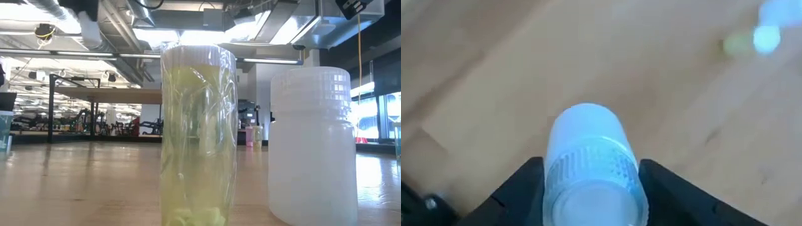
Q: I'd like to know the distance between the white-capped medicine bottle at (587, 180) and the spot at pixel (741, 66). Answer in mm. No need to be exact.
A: 354 millimeters.
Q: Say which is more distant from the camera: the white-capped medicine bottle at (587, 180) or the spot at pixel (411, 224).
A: The spot at pixel (411, 224).
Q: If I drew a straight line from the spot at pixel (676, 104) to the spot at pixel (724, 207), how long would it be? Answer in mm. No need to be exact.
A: 315 millimeters.
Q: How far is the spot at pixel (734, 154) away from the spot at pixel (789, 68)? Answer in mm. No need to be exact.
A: 118 millimeters.
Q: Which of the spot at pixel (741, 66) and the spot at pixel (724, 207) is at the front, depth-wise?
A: The spot at pixel (724, 207).
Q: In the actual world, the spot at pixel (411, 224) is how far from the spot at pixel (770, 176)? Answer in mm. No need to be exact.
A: 417 millimeters.
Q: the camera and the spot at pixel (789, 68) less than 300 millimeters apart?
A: No.
